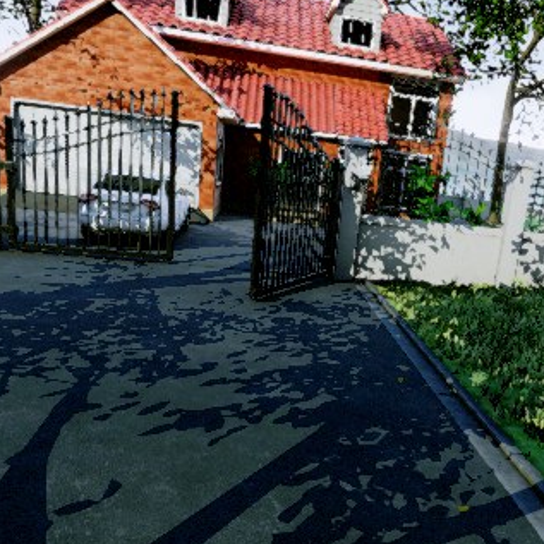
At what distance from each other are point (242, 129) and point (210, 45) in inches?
157

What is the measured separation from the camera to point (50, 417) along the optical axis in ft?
14.0

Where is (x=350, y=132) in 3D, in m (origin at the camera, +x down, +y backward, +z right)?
(-5.22, -20.87, 3.13)

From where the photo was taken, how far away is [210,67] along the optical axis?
74.2ft

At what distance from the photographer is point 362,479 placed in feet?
11.7

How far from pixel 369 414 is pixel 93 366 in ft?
8.35

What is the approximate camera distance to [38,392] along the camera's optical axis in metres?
4.70

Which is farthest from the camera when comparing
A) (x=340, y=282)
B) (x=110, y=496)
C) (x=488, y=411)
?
(x=340, y=282)

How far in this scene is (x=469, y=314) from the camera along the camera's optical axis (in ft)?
26.2

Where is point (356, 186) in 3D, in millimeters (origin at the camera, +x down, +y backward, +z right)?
(-1549, -9990, 1598)

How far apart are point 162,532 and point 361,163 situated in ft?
26.6

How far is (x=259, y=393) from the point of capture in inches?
192

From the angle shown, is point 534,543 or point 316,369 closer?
point 534,543

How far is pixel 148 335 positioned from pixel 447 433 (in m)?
3.44

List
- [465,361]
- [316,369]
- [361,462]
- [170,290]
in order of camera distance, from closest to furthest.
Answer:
[361,462]
[316,369]
[465,361]
[170,290]

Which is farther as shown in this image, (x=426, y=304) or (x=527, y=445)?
(x=426, y=304)

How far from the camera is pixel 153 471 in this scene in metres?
3.60

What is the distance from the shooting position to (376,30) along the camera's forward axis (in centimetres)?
2239

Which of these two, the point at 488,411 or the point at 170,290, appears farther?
the point at 170,290

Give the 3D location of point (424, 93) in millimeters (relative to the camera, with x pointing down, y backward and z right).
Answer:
(-8577, -26128, 7510)

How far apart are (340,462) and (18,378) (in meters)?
2.84

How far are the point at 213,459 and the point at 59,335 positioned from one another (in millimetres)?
2980

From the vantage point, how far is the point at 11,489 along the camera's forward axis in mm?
3364
